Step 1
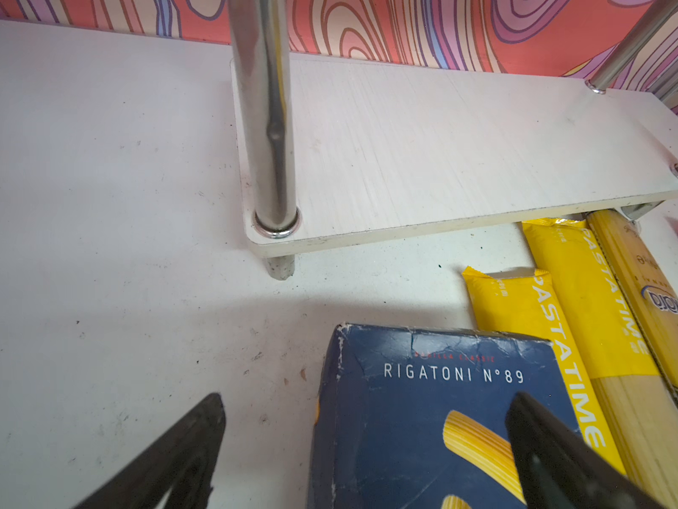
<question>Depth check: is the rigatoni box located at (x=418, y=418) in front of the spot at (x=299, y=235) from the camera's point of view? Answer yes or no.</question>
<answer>yes</answer>
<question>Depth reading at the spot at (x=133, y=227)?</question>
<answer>25.0 cm</answer>
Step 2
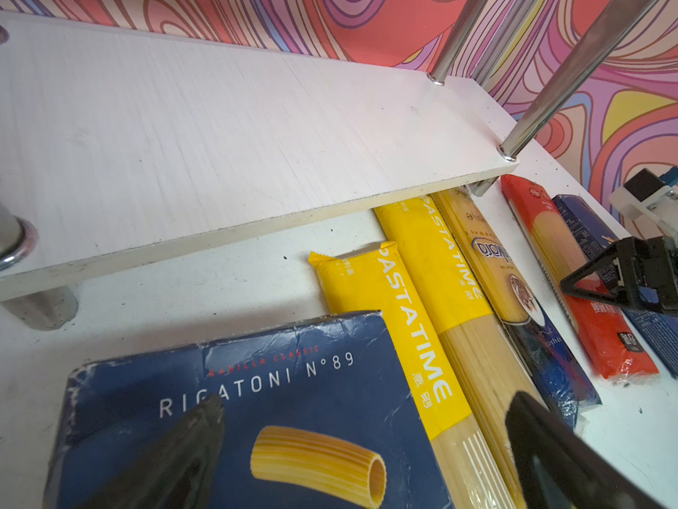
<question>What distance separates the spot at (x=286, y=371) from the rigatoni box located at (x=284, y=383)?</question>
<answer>0.5 cm</answer>
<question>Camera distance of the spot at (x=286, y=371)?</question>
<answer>14.3 cm</answer>
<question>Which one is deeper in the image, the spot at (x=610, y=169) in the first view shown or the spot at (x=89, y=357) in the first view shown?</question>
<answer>the spot at (x=610, y=169) in the first view shown</answer>
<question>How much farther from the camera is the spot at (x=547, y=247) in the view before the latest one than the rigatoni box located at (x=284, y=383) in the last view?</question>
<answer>13.4 cm</answer>
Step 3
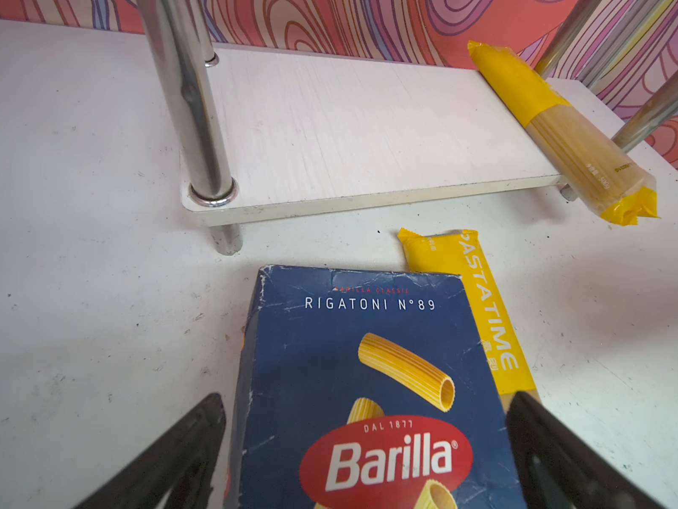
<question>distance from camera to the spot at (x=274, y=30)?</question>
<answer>46.2 cm</answer>
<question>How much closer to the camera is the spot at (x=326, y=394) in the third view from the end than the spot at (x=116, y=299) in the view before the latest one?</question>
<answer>5.6 cm</answer>
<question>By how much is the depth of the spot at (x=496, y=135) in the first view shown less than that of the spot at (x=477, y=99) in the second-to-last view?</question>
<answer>36.0 cm</answer>
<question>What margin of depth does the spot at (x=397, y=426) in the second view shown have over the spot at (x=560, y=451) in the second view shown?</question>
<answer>7.9 cm</answer>
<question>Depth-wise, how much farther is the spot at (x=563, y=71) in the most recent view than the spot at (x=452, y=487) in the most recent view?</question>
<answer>50.8 cm</answer>
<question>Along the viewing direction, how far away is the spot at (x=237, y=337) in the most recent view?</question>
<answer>22.5 cm</answer>
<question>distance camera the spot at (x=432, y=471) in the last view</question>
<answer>13.8 cm</answer>
